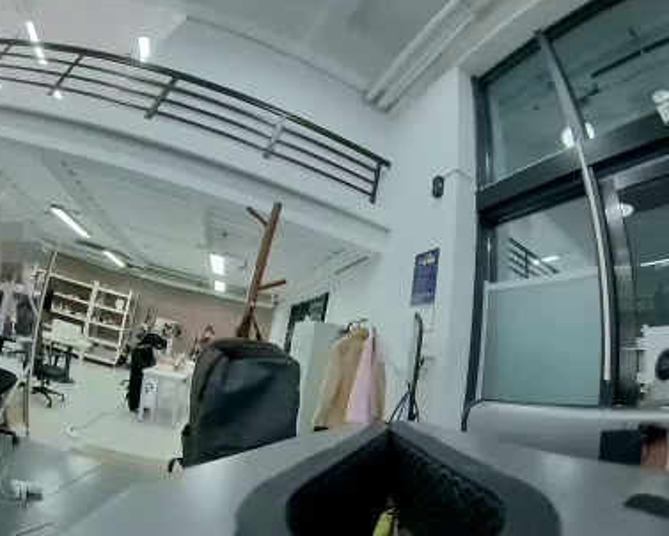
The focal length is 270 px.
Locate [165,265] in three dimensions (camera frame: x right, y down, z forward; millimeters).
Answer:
(-3696, -108, 5594)

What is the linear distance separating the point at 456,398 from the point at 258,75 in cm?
405.3

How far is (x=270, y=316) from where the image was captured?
22.478ft

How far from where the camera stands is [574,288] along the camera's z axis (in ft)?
4.081

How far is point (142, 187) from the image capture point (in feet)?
8.805

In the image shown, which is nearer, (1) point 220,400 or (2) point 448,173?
(1) point 220,400

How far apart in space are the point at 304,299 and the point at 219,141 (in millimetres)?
3755

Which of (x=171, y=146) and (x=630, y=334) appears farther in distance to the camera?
(x=171, y=146)

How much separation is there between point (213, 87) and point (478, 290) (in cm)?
341.1

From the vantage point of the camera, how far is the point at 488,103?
8.243 feet

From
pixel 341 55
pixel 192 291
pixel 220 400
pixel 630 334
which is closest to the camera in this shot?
pixel 220 400

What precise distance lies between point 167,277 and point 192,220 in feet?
9.763

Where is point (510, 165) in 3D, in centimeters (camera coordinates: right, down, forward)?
(153.9, -96.6, 203.1)

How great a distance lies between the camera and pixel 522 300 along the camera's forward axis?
5.165ft

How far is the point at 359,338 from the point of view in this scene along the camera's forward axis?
1.944 m

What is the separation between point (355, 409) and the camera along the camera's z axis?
147.5 centimetres

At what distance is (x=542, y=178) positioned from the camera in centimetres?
153.1

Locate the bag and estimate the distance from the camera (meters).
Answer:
(242,402), 0.636 meters
